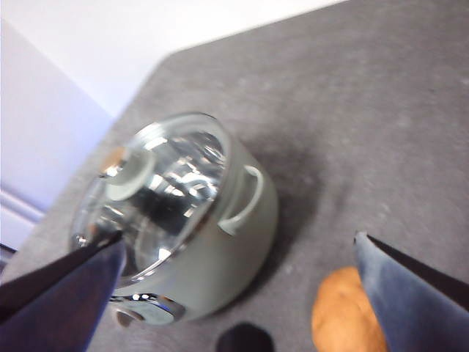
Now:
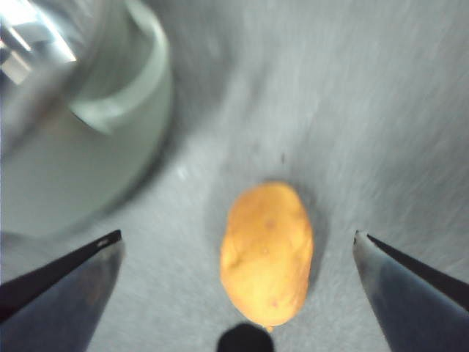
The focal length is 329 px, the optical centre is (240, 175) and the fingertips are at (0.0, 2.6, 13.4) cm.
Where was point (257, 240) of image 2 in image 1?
[333, 305]
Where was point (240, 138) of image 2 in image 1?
[330, 240]
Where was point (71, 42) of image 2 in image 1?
[215, 186]
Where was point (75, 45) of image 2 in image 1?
[217, 187]
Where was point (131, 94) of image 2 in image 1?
[246, 209]
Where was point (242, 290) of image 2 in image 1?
[326, 345]
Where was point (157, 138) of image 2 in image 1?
[269, 242]
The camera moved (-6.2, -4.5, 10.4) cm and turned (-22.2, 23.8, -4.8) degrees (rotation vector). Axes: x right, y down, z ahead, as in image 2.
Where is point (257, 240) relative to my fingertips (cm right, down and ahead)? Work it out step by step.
In image 1: (333, 305)
Lens distortion: small
Corrected for the turn = (333, 305) rotated by (22.2, -23.8, 4.8) degrees = (186, 170)
Parallax in x = 186 - 257 = -71 px
Pixels from centre = 186 - 240 = -54 px
Depth = (focal length * move right - pixels from centre * move ahead) / parallax = (329 * (-6.2) - (-54) * 10.4) / (-71) = (-2039.8 - (-561.6)) / (-71) = -1478.2 / (-71) = 20.8 cm
Right of the camera = (x - centre x) * depth / focal length = (257 - 240) * 20.8 / 329 = 1.1 cm
Down from the camera = (y - centre y) * depth / focal length = (240 - 175) * 20.8 / 329 = 4.1 cm
From the fingertips = (right, down, depth) - fingertips = (1.1, 4.1, 20.8) - (0.0, 2.6, 13.4) = (1.1, 1.5, 7.4) cm
Would the fingertips close on that exact spot? no
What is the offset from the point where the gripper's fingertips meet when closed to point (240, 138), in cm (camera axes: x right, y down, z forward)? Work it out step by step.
In image 1: (330, 240)
Lens distortion: small
Corrected for the turn = (330, 240) rotated by (22.2, -23.8, 4.8) degrees = (189, 111)
Parallax in x = 189 - 240 = -51 px
Pixels from centre = 189 - 240 = -51 px
Depth = (focal length * move right - pixels from centre * move ahead) / parallax = (329 * (-6.2) - (-51) * 10.4) / (-51) = (-2039.8 - (-530.4)) / (-51) = -1509.4 / (-51) = 29.6 cm
Right of the camera = (x - centre x) * depth / focal length = (240 - 240) * 29.6 / 329 = 0.0 cm
Down from the camera = (y - centre y) * depth / focal length = (138 - 175) * 29.6 / 329 = -3.3 cm
From the fingertips = (right, down, depth) - fingertips = (0.0, -3.3, 29.6) - (0.0, 2.6, 13.4) = (0.0, -5.9, 16.2) cm
Would the fingertips close on that exact spot? no
